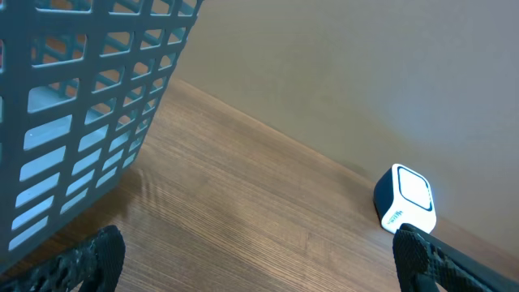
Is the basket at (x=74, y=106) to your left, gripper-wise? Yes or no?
yes
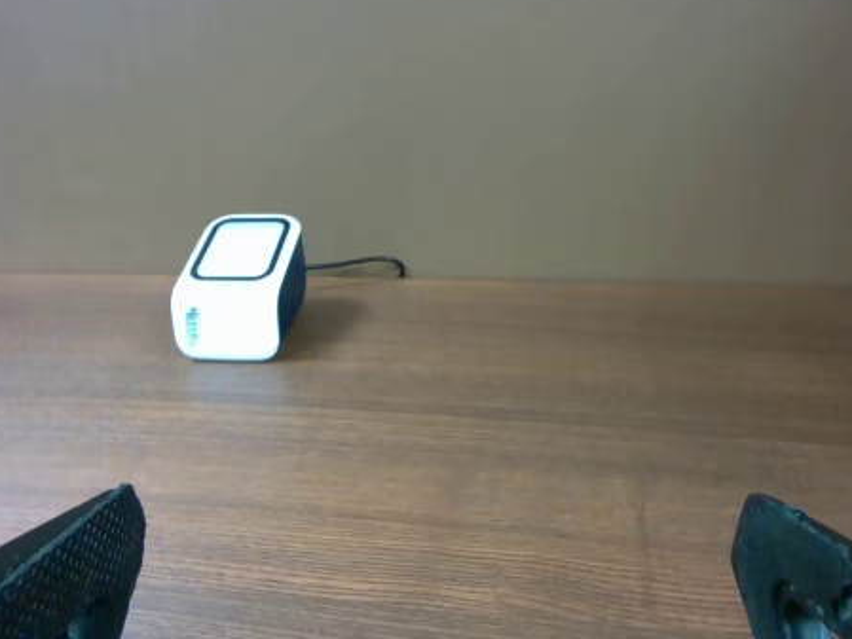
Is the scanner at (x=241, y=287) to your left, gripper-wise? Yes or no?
yes
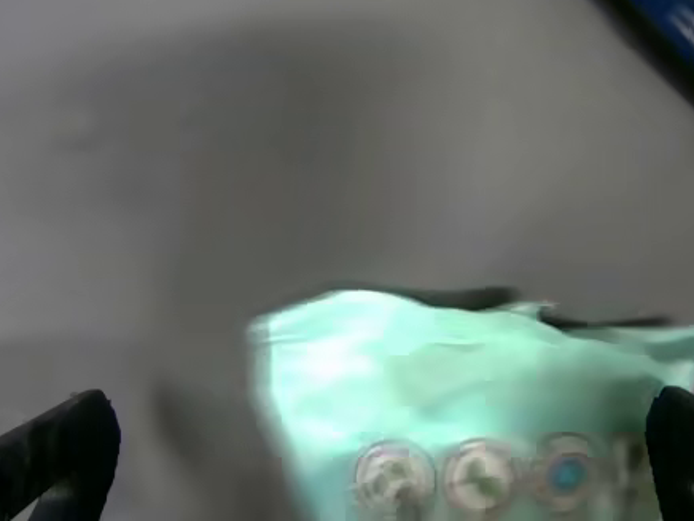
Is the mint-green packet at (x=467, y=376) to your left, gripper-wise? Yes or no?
no
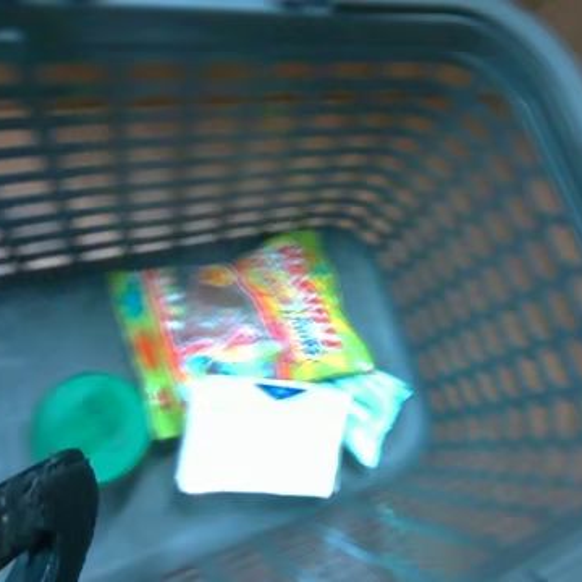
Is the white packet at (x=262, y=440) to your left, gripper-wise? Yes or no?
yes
